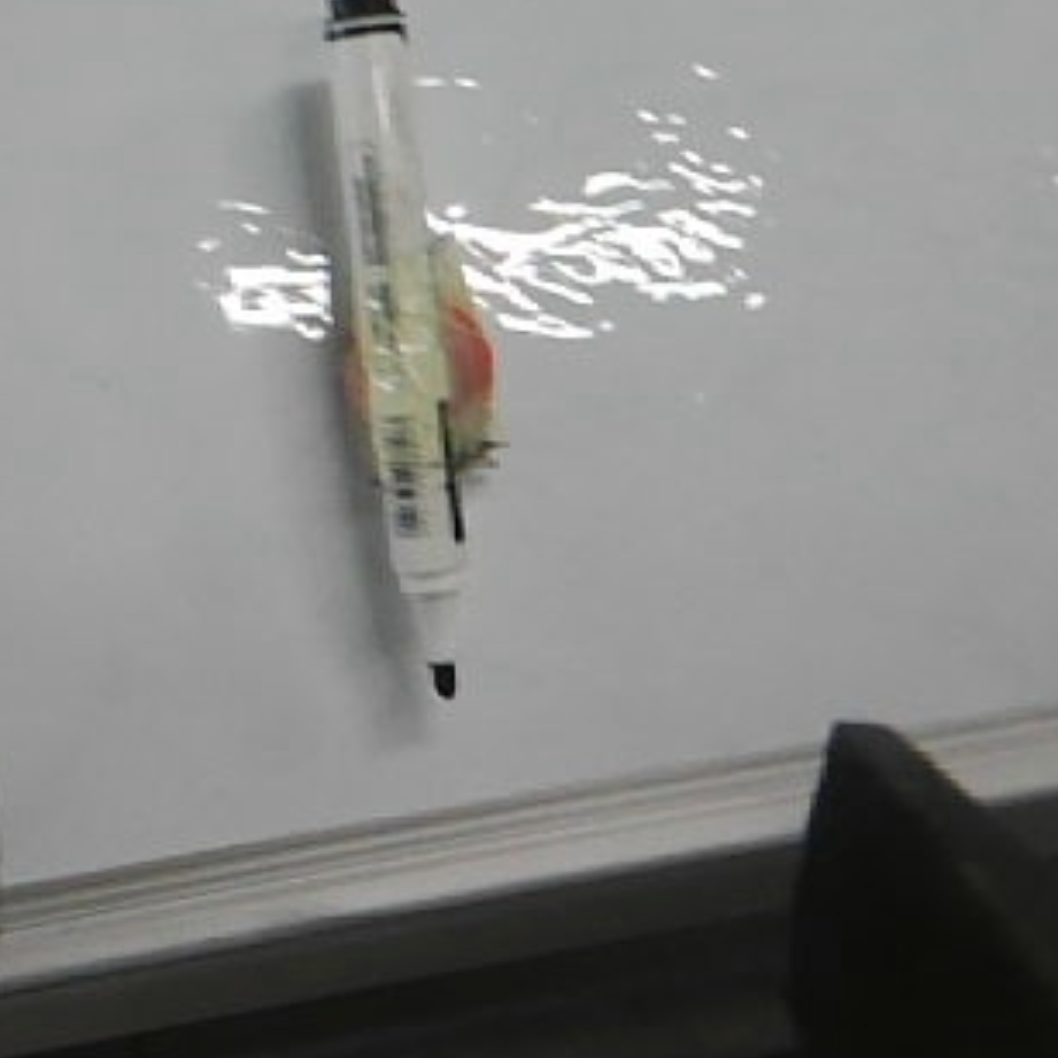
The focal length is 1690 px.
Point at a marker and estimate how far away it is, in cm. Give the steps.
Pixel: (394, 318)
Edge pixels: (355, 350), (443, 339)
Span in pixels = √((443 - 355)² + (350 - 339)²) = 89 px
Actual span ≈ 1.7 cm
Distance = focal length × actual span / span in pixels = 1690 × 1.7 / 89 = 32.3 cm
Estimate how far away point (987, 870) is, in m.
0.093
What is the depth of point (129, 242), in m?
0.332
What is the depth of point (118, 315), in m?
0.332
